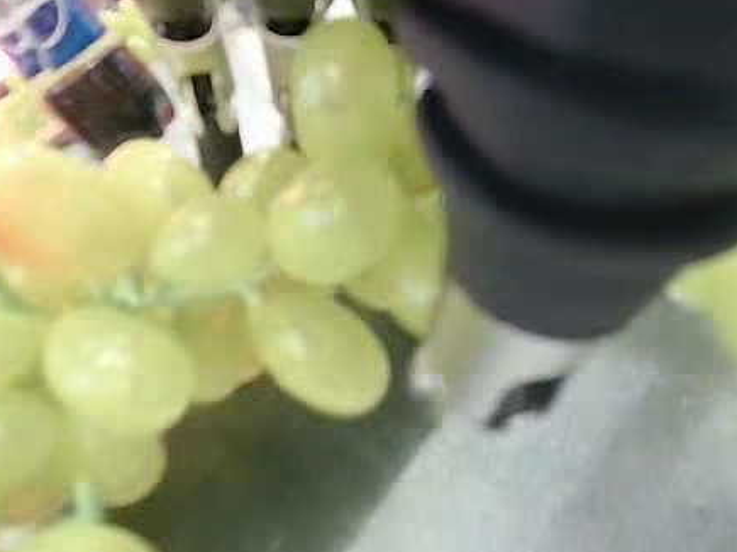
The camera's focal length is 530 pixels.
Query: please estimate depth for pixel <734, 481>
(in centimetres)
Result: 12 centimetres
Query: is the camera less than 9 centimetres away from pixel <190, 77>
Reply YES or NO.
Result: NO
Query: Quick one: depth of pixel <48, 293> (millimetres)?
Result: 94 millimetres
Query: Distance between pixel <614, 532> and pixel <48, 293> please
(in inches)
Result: 5 inches
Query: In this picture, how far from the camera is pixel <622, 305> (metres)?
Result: 0.06 metres
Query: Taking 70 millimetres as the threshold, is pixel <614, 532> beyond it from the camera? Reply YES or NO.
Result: YES
